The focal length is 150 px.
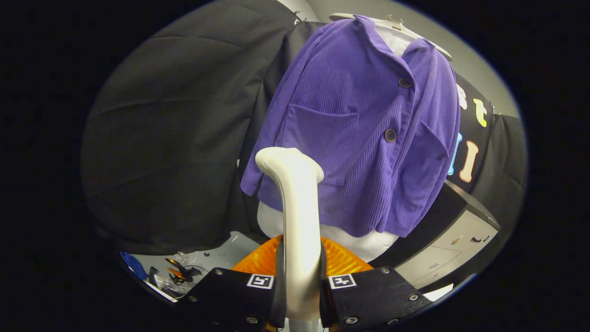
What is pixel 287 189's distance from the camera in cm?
13.6

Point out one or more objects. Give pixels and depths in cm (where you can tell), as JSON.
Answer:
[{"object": "white hanger", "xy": [401, 28]}, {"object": "purple ribbed button-up jacket", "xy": [353, 132], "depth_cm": 22.8}, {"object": "pale drawer cabinet", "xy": [448, 250]}]

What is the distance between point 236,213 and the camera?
102.4 centimetres

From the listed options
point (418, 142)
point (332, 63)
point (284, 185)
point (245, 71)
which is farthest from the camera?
point (245, 71)

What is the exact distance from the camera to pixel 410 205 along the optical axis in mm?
215

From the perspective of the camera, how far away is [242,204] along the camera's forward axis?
40.58 inches

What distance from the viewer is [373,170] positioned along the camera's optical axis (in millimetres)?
209

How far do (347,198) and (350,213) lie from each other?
32 mm

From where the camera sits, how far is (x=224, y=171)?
0.803m

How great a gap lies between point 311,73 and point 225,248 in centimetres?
166.2

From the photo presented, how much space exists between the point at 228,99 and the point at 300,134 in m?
0.581

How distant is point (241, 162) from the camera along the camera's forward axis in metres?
0.870

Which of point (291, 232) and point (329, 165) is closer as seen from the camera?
point (291, 232)

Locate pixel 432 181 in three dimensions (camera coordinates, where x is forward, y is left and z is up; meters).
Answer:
(0.193, -0.247, -0.029)

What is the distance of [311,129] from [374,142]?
0.105m

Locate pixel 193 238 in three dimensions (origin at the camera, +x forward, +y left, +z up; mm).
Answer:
(802, 737, -583)

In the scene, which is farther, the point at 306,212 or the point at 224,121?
the point at 224,121

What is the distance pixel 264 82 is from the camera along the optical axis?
719 mm
